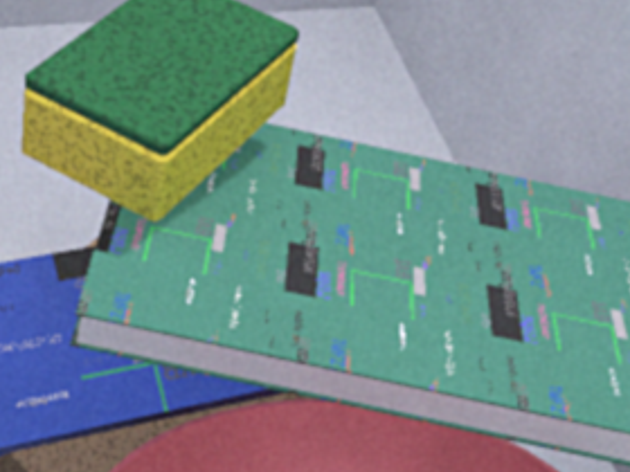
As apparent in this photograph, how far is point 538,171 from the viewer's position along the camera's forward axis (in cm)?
77.4

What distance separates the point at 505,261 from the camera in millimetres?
578

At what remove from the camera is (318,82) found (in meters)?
0.837

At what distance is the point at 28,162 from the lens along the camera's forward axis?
729 mm
